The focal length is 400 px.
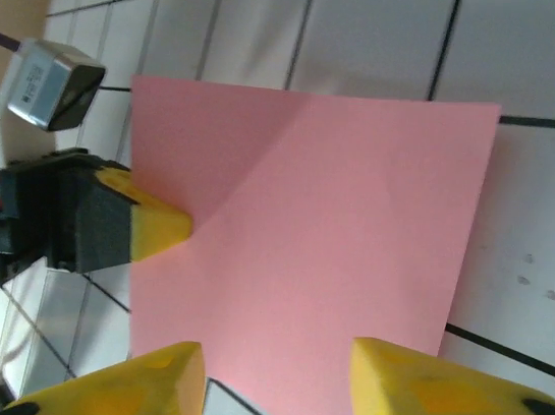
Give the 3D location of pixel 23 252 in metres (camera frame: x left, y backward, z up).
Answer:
(0.139, -0.215, -0.025)

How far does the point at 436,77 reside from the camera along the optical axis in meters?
0.210

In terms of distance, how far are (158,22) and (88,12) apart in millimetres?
178

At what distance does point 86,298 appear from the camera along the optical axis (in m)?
0.410

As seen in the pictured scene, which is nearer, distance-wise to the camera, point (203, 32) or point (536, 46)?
point (536, 46)

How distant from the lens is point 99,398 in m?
0.070

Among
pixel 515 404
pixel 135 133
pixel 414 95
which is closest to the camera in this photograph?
pixel 515 404

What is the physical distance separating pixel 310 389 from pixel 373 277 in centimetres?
8.1

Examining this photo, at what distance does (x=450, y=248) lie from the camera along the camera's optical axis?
0.191 m

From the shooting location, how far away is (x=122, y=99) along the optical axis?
41.4 centimetres

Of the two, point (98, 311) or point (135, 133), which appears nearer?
point (135, 133)

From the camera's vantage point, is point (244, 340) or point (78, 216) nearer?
point (78, 216)

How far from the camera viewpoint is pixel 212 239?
9.83 inches

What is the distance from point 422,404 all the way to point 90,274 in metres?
0.407

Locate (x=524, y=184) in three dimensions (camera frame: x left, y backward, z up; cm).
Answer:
(-10.9, -17.9, 1.0)

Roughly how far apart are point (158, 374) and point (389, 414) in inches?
1.61

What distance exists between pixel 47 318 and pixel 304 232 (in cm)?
39.0

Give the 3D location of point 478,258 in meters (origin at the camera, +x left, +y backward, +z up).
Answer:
(-0.092, -0.186, -0.024)

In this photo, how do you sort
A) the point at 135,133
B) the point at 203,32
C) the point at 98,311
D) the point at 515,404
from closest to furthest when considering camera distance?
the point at 515,404
the point at 135,133
the point at 203,32
the point at 98,311

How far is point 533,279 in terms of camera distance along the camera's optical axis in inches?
6.77

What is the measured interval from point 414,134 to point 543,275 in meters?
0.084

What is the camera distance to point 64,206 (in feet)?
0.740

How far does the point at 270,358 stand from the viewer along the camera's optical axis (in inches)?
9.54
